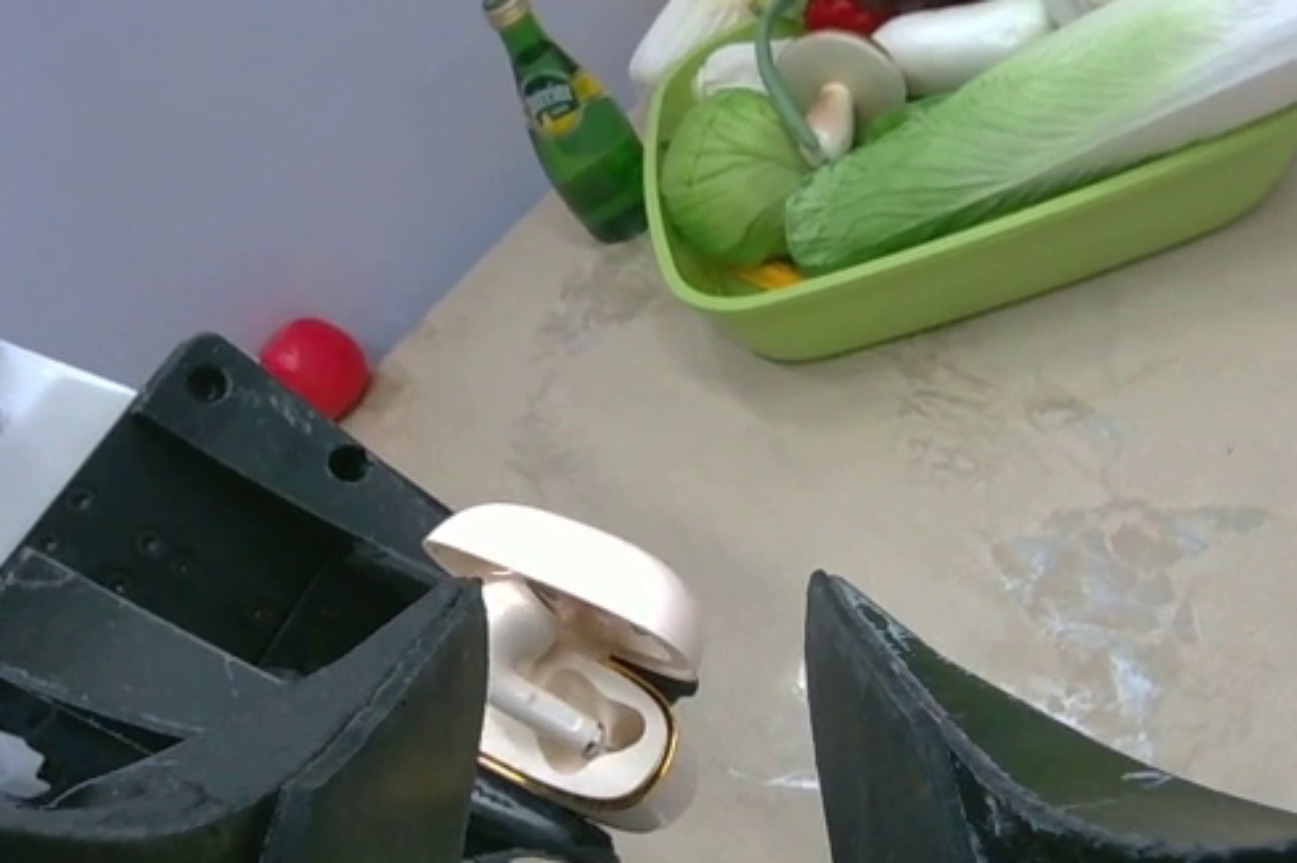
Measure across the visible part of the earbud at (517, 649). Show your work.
Actual span: about 2.8 cm
Edge pixels: (488, 579), (557, 743)
Span in pixels = sqrt((557 - 488)^2 + (743 - 579)^2) = 178 px
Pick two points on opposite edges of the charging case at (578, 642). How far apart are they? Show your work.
Actual span: about 5.3 cm
Edge pixels: (545, 511), (625, 829)
Span in pixels = sqrt((625 - 545)^2 + (829 - 511)^2) = 328 px
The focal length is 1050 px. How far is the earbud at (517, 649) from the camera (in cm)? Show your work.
Depth = focal length * actual span / span in pixels = 1050 * 2.8 / 178 = 16.5 cm
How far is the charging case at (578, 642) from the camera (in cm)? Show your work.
Depth = focal length * actual span / span in pixels = 1050 * 5.3 / 328 = 17.0 cm
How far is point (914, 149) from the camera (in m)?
0.52
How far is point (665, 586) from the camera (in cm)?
15.8
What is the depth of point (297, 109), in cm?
71.5
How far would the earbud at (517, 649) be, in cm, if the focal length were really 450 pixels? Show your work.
Depth = focal length * actual span / span in pixels = 450 * 2.8 / 178 = 7.1 cm
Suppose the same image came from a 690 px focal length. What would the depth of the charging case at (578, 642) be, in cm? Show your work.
Depth = focal length * actual span / span in pixels = 690 * 5.3 / 328 = 11.1 cm
